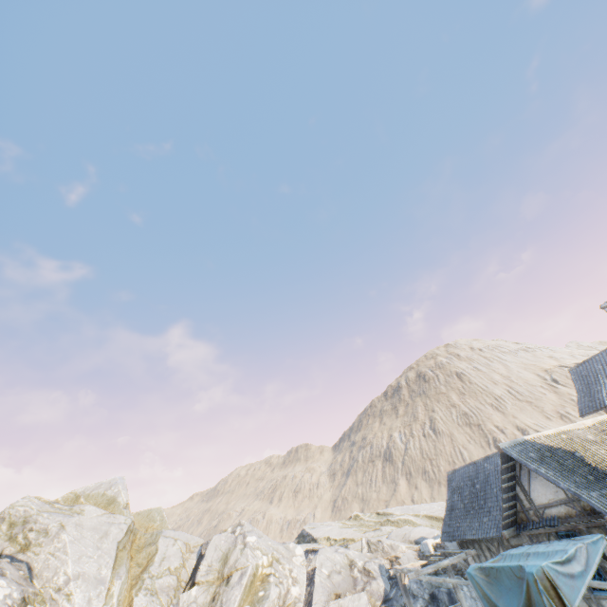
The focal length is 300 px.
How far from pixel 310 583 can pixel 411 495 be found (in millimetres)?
53882

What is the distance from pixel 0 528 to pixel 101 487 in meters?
5.35

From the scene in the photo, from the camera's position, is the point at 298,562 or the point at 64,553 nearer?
the point at 64,553

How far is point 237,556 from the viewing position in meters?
19.0

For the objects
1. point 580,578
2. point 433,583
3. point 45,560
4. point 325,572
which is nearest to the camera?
point 580,578

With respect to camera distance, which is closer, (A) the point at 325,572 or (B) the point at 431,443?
(A) the point at 325,572

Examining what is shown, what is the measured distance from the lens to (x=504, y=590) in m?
9.82

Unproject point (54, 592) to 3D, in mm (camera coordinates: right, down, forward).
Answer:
(-12285, 14251, 14977)

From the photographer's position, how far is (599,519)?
10375mm

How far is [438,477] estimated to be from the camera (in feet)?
205

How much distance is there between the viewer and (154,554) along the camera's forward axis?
19781 millimetres

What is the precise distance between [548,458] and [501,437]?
203 feet

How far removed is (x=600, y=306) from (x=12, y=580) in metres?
36.7

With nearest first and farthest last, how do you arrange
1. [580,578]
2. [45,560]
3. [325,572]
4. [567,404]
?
[580,578] < [45,560] < [325,572] < [567,404]

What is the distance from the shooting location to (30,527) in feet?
57.3

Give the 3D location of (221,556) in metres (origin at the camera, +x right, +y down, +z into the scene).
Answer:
(-5.27, 16.23, 19.48)

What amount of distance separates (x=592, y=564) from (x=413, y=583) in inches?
501

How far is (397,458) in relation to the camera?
75000 mm

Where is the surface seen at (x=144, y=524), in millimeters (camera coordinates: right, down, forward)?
(-13307, 18550, 25422)

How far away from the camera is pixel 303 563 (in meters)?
19.7

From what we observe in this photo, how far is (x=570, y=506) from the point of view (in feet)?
37.0

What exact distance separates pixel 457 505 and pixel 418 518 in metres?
17.1
